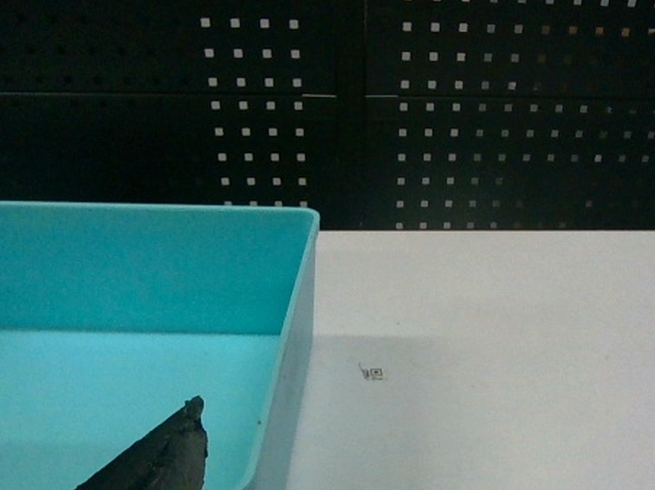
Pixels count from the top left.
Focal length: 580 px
which way to nudge the arm for the turquoise tub, left or right left
What's the approach-axis offset to the turquoise tub from the fingertips (inches)? Just the number. 8.3
